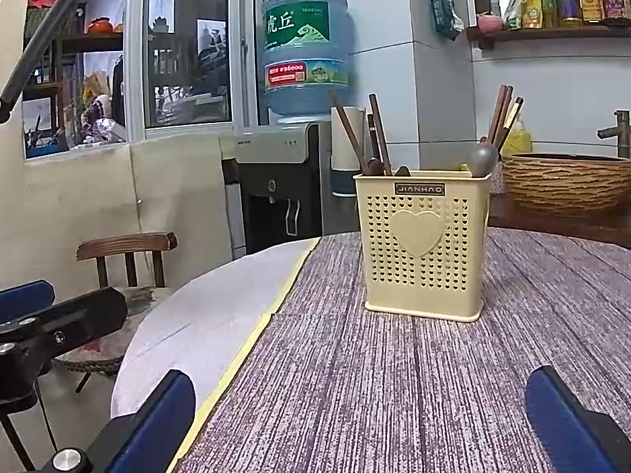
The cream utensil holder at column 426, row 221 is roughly 5 inches across.
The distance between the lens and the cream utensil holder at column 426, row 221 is 16 inches.
